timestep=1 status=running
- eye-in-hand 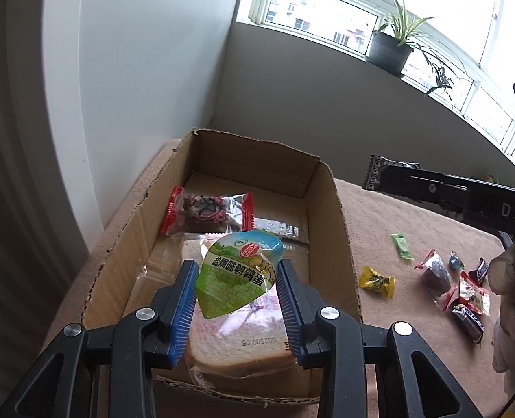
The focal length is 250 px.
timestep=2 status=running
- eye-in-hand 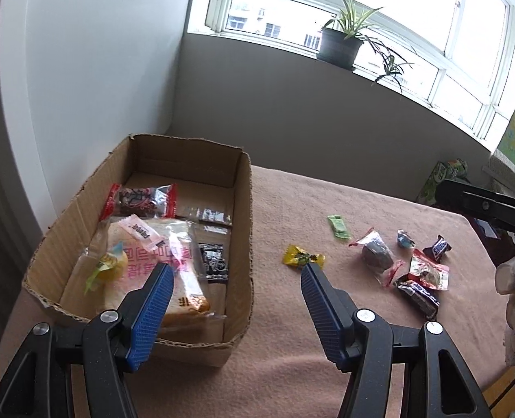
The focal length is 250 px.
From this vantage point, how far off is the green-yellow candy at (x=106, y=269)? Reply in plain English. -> Around 14.8 cm.
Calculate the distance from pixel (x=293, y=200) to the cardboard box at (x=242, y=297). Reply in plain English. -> Looks like 21.9 cm.
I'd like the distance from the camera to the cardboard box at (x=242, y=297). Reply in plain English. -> Depth: 17.9 cm.
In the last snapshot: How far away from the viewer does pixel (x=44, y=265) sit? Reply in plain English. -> Somewhere near 14.1 cm.
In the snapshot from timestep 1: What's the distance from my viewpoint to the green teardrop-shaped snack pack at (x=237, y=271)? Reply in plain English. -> Estimated at 10.7 cm.
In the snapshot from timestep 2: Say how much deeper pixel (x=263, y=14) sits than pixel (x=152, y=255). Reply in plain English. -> Roughly 95.1 cm.
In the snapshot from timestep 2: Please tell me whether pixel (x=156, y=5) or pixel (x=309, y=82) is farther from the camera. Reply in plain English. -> Pixel (x=309, y=82) is more distant.
